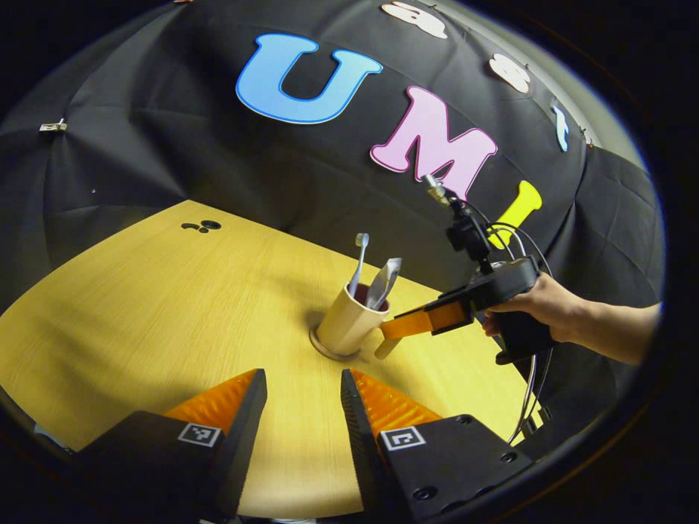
Could you check which is nearer to the camera, the surface at column 467, row 330 or the surface at column 291, row 271?
Answer: Looks like the surface at column 291, row 271.
Where along the depth axis is the surface at column 349, row 397, counting from the camera, in meters? A rough figure will do.
Answer: 0.11 meters from the camera.
Going by depth from the camera, is the surface at column 290, row 370 the nearer one relative to the surface at column 248, row 200?
Answer: yes
Please tell me the depth of the surface at column 313, row 194 as seen from the camera. (in meters) A rough figure will do.
Answer: That's 0.61 meters.
Determine whether the surface at column 212, row 151 is positioned at a distance of less than 1 meter from the camera.
Answer: yes
Estimate the distance that separates the surface at column 349, row 397 and the surface at column 291, row 271. (in meters) A rough figure will do.
Answer: My estimate is 0.42 meters.
